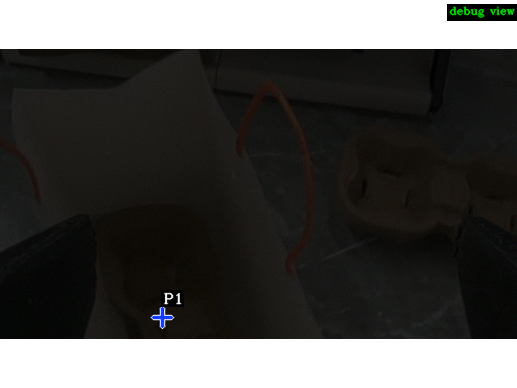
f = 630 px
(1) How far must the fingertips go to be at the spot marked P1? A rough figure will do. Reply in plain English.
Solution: Estimated at 0.41 metres.
